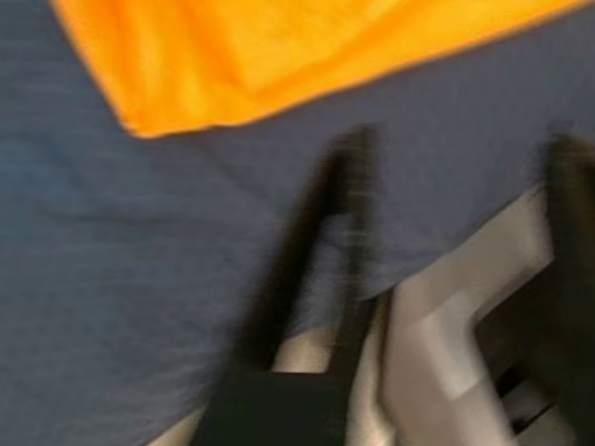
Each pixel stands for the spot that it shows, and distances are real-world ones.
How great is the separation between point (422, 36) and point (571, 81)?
71 mm

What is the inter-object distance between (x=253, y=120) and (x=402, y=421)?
423 mm

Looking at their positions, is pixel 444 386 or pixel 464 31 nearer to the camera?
pixel 464 31

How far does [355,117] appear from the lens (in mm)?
272

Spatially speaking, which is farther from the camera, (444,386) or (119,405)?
(444,386)

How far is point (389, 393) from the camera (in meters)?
0.62

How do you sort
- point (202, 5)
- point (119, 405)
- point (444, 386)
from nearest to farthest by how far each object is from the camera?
point (202, 5) → point (119, 405) → point (444, 386)

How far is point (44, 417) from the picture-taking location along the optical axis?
0.31m

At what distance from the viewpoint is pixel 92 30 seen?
24.8 cm

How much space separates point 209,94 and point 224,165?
30 millimetres

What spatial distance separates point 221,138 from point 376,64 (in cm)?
6.1

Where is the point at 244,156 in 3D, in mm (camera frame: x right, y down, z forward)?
(-18, -24, 272)

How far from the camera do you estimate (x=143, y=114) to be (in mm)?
253

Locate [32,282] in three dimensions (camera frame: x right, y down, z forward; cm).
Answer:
(-9.3, 2.1, 28.2)

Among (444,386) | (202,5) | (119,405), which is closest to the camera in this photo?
(202,5)

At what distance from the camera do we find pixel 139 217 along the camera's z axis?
27.7 cm

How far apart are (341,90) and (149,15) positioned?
0.07 meters

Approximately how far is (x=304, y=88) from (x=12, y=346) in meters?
0.14

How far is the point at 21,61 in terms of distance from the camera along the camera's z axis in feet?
0.86

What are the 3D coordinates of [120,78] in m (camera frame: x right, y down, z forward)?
(-0.057, -0.048, 0.251)

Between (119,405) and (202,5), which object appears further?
(119,405)

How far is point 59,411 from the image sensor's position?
12.14 inches

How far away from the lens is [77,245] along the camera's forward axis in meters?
0.28
